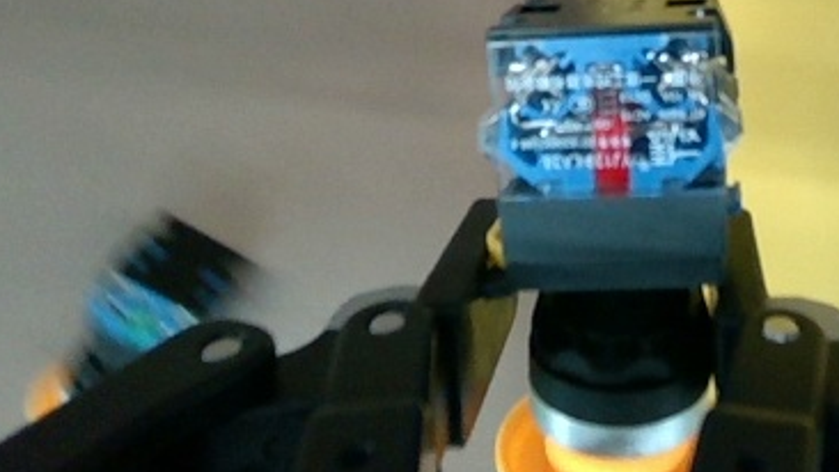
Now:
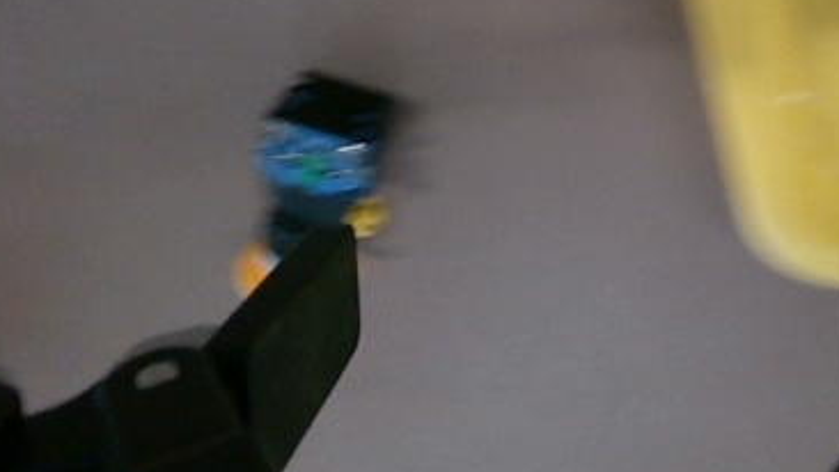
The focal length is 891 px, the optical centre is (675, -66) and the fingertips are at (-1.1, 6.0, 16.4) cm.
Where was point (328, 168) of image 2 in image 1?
[153, 325]
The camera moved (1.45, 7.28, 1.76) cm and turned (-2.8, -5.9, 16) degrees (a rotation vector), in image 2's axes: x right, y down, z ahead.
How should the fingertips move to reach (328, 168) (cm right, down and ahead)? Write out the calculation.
Same point in image 1: (153, 325)
Lens distortion: small
With the camera's turn undone = (153, 325) rotated by (2.8, 5.9, -16) degrees = (389, 365)
Parallax in y = 365 − 168 = 197 px
Pixels from centre = 365 − (-66) = 431 px
Depth = (focal length × move down − pixels from centre × move ahead) ÷ parallax = (891 × 7.28 − 431 × 1.76) ÷ 197 = (6486.48 − 758.56) ÷ 197 = 5727.92 ÷ 197 = 29.1 cm
Right of the camera = (x − centre x) × depth ÷ focal length = (328 − 675) × 29.1 ÷ 891 = -11.3 cm
Down from the camera = (y − centre y) × depth ÷ focal length = (168 − (-66)) × 29.1 ÷ 891 = 7.6 cm
Offset = (right, down, depth) − fingertips = (-11.3, 7.6, 29.1) − (-1.1, 6.0, 16.4) = (-10.2, 1.6, 12.7) cm
If I closed now, would that point be between the fingertips? no
